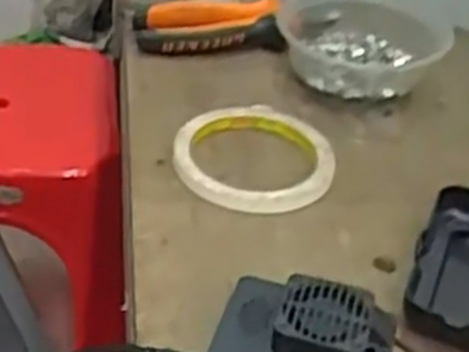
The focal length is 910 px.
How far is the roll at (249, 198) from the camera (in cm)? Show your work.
Endpoints: (173, 159), (336, 160)
Real span ~ 10.2 cm
Apparent span = sqrt((336 - 173)**2 + (160 - 159)**2) = 163 px
Depth = focal length * real span / apparent span = 910 * 10.2 / 163 = 56.9 cm
